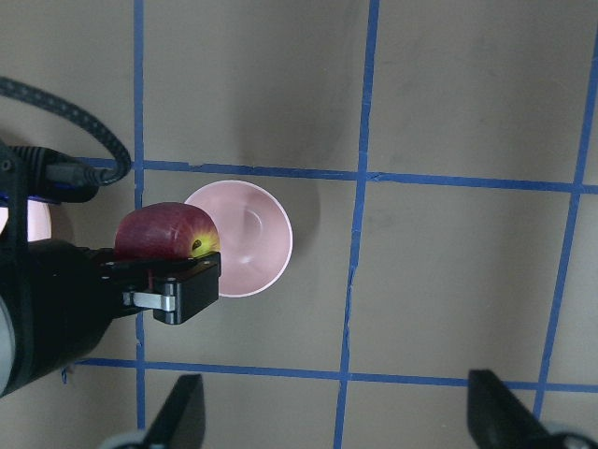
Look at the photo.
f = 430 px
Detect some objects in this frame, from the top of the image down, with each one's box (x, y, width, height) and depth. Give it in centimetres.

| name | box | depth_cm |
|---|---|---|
| pink plate | [185, 181, 107, 116] | 48.9 |
| pink plate | [0, 200, 51, 41] | 47.9 |

